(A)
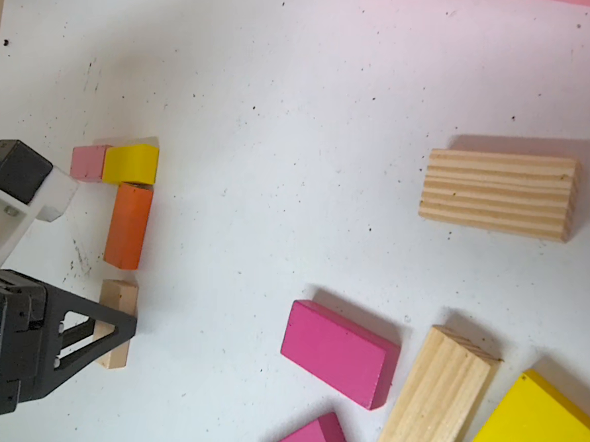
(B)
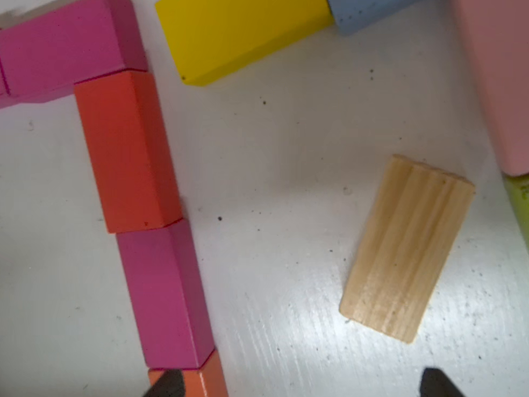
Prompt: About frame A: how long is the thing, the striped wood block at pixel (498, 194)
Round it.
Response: The maximum extent of the striped wood block at pixel (498, 194) is roughly 6 cm.

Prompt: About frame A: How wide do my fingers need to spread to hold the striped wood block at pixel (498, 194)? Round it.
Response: The striped wood block at pixel (498, 194) is approximately 3 cm in width.

